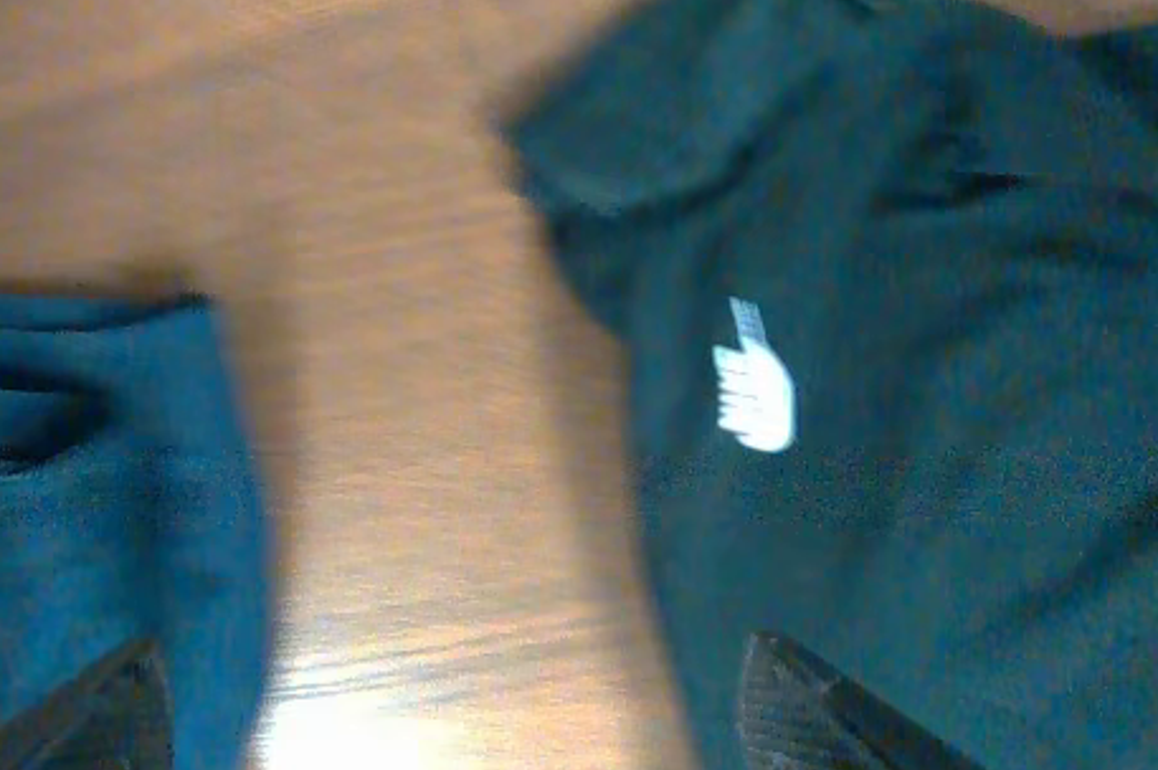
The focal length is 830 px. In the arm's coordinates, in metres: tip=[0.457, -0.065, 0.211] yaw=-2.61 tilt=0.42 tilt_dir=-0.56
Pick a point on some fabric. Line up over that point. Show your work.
Fabric: at (905, 208)
Spot straight below the gripper: (577, 429)
Error right in the image: about 0.110 m
Error up in the image: about 0.080 m
Image right, in the arm's axes = (cos(yaw), sin(yaw)) = (cos(-2.61), sin(-2.61)) = (-0.862, -0.507)
Image up, in the arm's axes = (-sin(yaw), cos(yaw)) = (0.507, -0.862)
Move = error right * image right + error up * image up = 0.110 * (-0.862, -0.507) + 0.080 * (0.507, -0.862) = (-0.054, -0.125) m
Goal = tip + move = (0.457, -0.065) + (-0.054, -0.125) = (0.403, -0.190) m
Distance to move = sqrt((-0.054)^2 + (-0.125)^2) = 0.136 m
Lined up before the move (within 0.02 m)? 0.136 >= 0.02, so no
